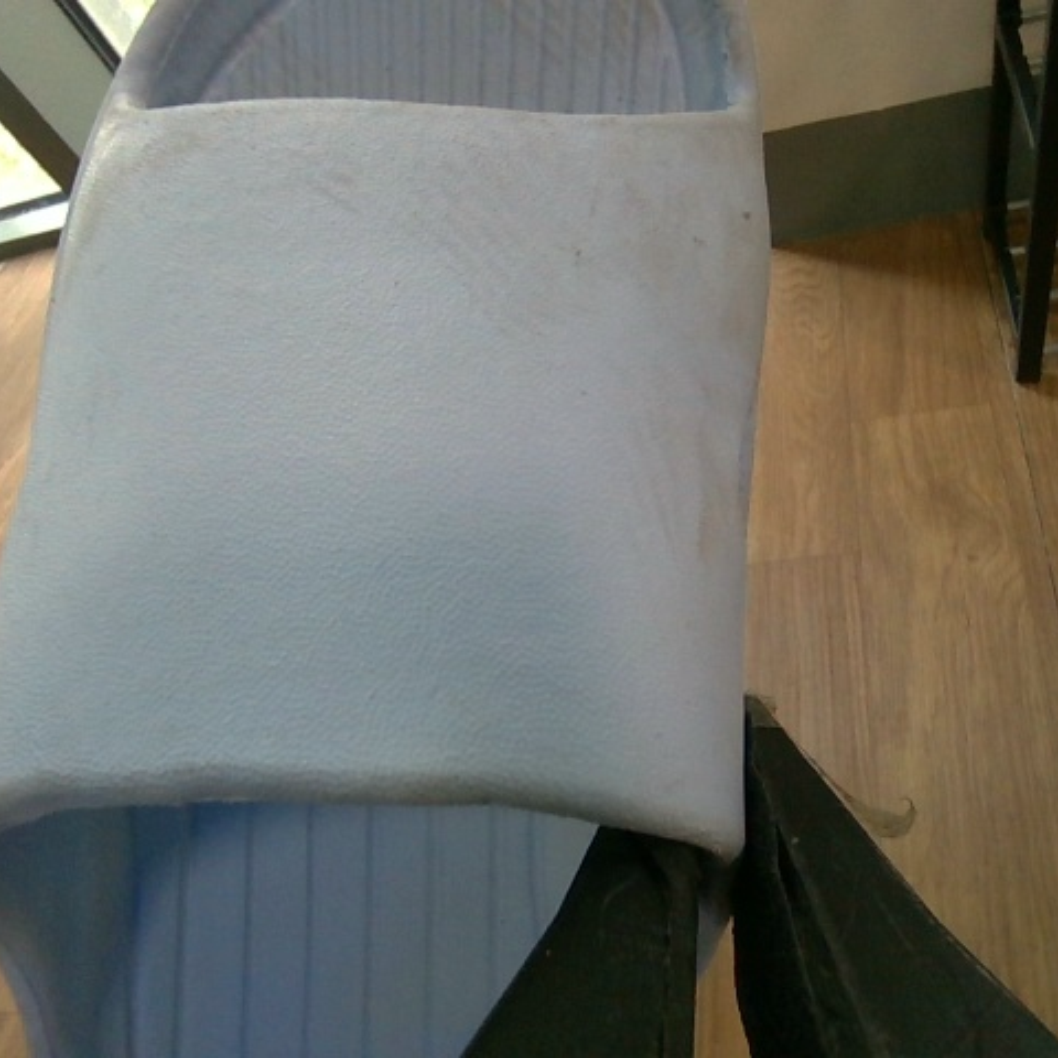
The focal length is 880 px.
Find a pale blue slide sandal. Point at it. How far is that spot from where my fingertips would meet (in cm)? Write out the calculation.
Where the fingertips would meet: pixel (700, 726), depth ≈ 10.2 cm
Pale blue slide sandal: pixel (402, 483), depth ≈ 7.3 cm
Forward = object depth − fingertip depth = 7.3 − 10.2 = -2.9 cm
Right of the fingertips ≈ -2.7 cm
Down from the fingertips ≈ -2.6 cm
Total distance = √(forward² + right² + down²) = √((-2.9)² + (-2.7)² + (-2.6)²) = 4.7 cm
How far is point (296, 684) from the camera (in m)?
0.067
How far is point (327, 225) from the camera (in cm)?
8.3
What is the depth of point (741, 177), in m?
0.101
